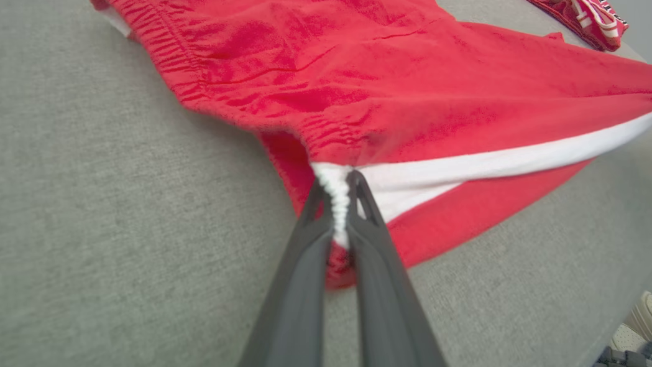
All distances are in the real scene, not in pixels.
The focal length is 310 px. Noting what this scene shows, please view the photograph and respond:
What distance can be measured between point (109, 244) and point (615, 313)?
254mm

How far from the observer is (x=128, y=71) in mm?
161

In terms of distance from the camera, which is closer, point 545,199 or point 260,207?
point 260,207

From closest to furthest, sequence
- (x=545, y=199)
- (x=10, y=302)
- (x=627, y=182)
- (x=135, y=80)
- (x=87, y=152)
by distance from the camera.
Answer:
(x=10, y=302)
(x=87, y=152)
(x=135, y=80)
(x=545, y=199)
(x=627, y=182)

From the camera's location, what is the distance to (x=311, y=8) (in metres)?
0.194

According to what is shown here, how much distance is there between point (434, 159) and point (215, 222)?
0.360ft

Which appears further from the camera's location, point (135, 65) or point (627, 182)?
point (627, 182)

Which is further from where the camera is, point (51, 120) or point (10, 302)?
point (51, 120)

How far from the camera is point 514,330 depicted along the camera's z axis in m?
0.144

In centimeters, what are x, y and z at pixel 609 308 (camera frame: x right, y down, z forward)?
(16.0, 7.1, 16.1)

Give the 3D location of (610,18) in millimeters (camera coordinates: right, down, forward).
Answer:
(339, -196, 314)

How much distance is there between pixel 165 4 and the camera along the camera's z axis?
6.26 inches

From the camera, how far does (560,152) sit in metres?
0.183

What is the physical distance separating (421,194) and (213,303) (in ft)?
0.338

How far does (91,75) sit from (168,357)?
0.139 meters

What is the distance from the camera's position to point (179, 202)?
0.447ft

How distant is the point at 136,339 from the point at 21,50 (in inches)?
6.31

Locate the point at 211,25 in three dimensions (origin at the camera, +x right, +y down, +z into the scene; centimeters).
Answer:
(-6.0, -8.3, 15.5)

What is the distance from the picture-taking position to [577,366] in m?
0.143

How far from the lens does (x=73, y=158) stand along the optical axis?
0.134 m

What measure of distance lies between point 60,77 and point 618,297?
0.327m

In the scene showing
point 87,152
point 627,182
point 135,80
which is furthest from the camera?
point 627,182

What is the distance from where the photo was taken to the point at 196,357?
0.381 feet
